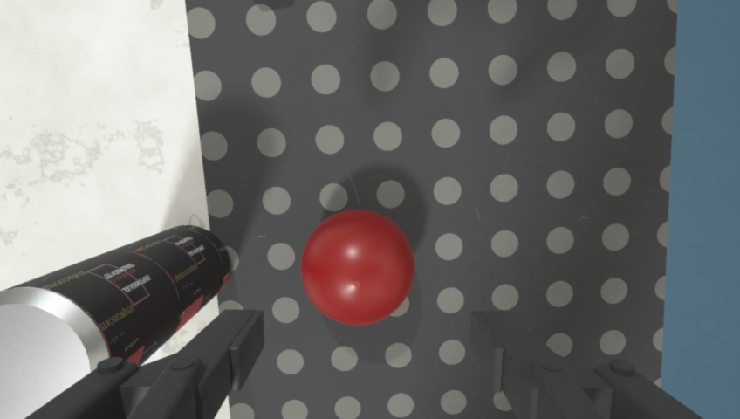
Question: How far should the hand move laterally to line up with the ball, in cm?
Answer: 0.5 cm left

Question: From fingertips to the can, what's the distance, in cm?
Answer: ~9.7 cm

Question: Within 4.8 cm, is the end effector aimed at the point at (182, 260)?
Answer: no

Question: What's the left-right separation from the fingertips to the point at (174, 172), in cm?
Answer: 12.6 cm left

Question: Tell me the along-axis distance from the gripper's tips to the ball. (Unit: cm)
Answer: ~8.1 cm

